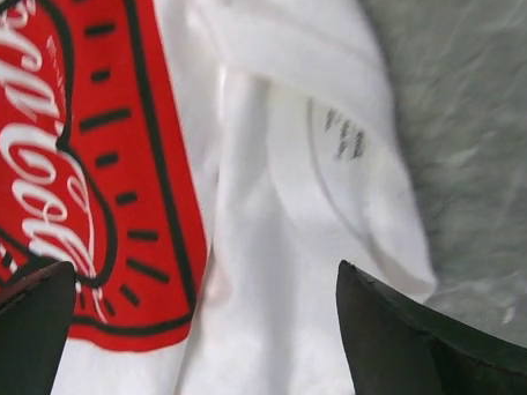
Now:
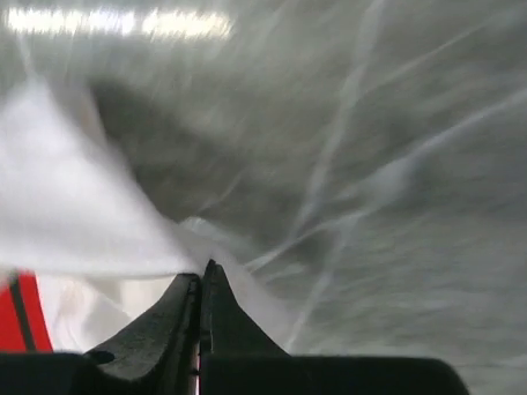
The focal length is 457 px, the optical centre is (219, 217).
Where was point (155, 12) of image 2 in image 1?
out of view
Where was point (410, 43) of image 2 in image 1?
out of view
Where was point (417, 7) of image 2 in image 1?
out of view
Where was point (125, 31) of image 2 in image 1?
out of view
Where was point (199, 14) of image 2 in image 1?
out of view
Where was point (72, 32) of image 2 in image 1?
out of view
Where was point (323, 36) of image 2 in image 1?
out of view
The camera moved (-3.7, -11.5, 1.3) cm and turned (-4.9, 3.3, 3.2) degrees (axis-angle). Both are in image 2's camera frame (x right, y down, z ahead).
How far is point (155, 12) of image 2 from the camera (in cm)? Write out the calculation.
Match in image 1: out of view, so can't triangulate
Depth by eye ~ 17.6 cm
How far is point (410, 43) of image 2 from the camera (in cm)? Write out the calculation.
Match in image 1: out of view, so can't triangulate
Depth by eye ~ 16.3 cm
